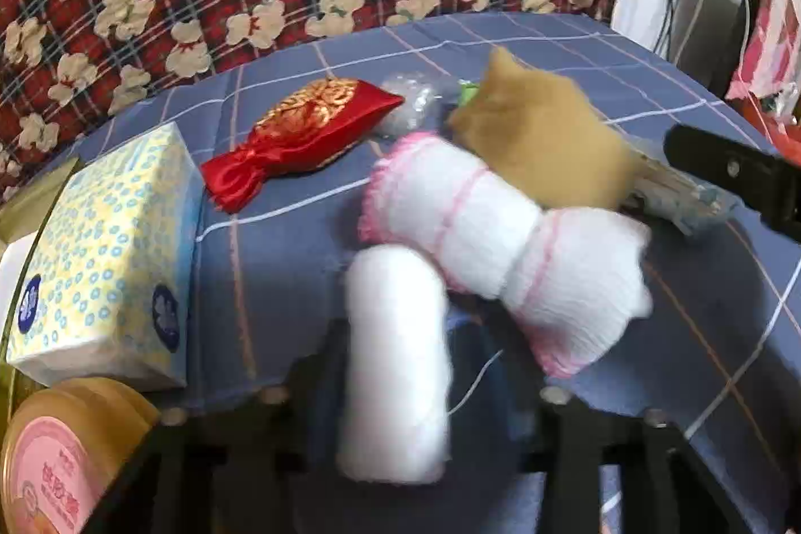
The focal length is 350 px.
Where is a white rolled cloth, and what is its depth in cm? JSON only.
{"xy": [394, 365], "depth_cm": 9.4}
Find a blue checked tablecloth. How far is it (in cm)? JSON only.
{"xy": [710, 308], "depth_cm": 12.5}
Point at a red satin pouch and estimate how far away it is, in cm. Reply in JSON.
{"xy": [306, 137], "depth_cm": 17.1}
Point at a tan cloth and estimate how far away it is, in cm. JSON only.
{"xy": [545, 143], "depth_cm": 10.1}
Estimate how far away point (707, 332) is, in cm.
11.7
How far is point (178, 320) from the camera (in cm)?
12.0
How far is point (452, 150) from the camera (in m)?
0.112
